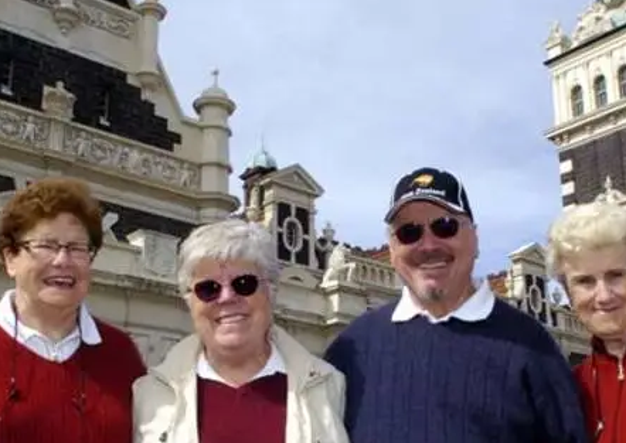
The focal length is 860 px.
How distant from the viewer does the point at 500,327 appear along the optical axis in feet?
11.3

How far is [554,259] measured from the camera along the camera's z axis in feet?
11.5

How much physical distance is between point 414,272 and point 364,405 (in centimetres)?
58

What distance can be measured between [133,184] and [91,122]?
173 cm

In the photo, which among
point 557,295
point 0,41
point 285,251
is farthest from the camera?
point 557,295

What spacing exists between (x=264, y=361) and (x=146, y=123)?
1780 cm

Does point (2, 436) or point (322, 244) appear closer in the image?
point (2, 436)

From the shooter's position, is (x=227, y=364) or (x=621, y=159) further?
(x=621, y=159)

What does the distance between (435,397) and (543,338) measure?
1.72 ft

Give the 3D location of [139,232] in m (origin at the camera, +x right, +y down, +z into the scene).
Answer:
(-3.44, 0.23, 17.12)

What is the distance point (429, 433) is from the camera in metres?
3.20

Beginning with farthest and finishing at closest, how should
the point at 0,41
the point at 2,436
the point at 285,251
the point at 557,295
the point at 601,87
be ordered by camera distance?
the point at 601,87, the point at 557,295, the point at 285,251, the point at 0,41, the point at 2,436

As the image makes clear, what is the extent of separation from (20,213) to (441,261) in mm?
1686

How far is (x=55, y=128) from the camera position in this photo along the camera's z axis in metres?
18.6

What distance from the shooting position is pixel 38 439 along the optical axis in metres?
3.03

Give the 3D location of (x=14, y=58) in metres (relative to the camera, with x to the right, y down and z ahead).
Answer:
(-6.44, -3.50, 18.99)

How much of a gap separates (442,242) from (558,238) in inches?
18.2

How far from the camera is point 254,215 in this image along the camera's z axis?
84.5 ft

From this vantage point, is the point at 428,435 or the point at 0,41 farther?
the point at 0,41

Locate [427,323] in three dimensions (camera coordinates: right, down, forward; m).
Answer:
(0.47, 0.42, 3.49)

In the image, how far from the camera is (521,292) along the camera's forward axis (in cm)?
2791

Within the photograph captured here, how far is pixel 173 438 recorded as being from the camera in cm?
315

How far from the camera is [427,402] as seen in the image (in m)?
3.26
